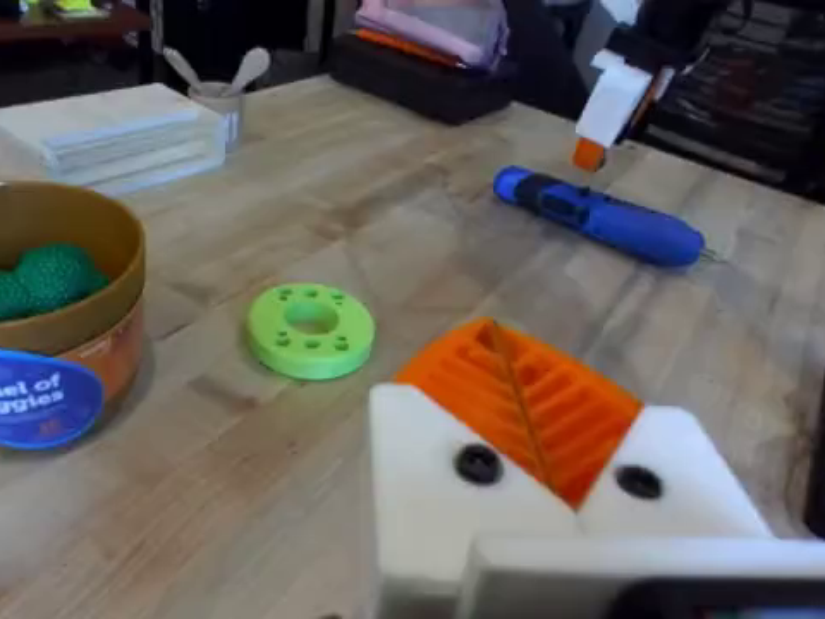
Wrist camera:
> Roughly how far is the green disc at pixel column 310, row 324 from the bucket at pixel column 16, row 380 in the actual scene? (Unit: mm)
204 mm.
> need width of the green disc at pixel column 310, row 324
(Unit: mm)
85 mm.
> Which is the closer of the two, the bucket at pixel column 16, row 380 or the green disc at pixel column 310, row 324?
The bucket.
